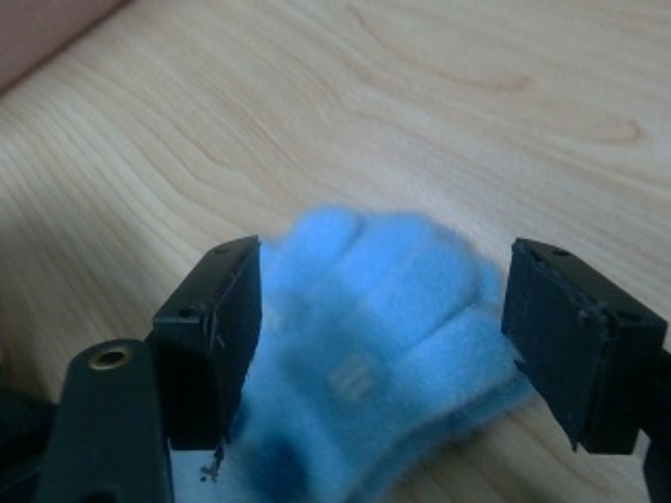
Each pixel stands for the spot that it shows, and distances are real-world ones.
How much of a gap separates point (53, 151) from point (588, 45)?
0.235 metres

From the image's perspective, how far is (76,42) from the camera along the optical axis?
0.862 feet

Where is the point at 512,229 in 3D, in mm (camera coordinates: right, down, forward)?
(54, -7, 138)

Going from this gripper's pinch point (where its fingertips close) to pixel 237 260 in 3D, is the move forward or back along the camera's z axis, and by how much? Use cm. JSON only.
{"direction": "back", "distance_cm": 2.5}

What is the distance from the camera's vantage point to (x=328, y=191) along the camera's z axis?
0.163m

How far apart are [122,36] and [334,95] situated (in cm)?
14.7

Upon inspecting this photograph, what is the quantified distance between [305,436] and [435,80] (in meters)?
0.141

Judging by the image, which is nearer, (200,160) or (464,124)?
(464,124)

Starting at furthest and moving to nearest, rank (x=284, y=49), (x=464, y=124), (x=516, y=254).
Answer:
1. (x=284, y=49)
2. (x=464, y=124)
3. (x=516, y=254)

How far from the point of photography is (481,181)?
0.149 metres

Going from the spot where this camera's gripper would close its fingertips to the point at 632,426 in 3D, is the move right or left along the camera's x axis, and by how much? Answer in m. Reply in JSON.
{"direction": "right", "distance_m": 0.036}

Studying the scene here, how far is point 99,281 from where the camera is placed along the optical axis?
0.170m

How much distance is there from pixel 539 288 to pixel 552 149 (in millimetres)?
83

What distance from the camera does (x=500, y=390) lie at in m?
0.094

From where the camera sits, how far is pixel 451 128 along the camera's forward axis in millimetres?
163

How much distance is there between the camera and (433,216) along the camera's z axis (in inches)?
5.80

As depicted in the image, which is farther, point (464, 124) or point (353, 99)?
point (353, 99)

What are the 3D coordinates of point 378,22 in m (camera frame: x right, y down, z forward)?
(0.019, -0.103, 0.203)

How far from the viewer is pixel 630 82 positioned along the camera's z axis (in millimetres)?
153

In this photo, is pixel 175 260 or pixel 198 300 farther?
pixel 175 260

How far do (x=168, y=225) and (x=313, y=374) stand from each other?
103 millimetres

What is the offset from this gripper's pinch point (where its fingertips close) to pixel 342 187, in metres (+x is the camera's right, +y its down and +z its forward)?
(-0.007, -0.029, 0.050)

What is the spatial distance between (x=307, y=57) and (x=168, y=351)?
0.169 meters

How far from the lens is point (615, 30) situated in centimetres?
16.6

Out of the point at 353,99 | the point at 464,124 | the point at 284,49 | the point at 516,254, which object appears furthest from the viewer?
the point at 284,49

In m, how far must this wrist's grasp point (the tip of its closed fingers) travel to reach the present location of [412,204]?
0.048

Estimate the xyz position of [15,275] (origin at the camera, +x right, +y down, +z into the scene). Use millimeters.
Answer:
(-129, 10, 184)
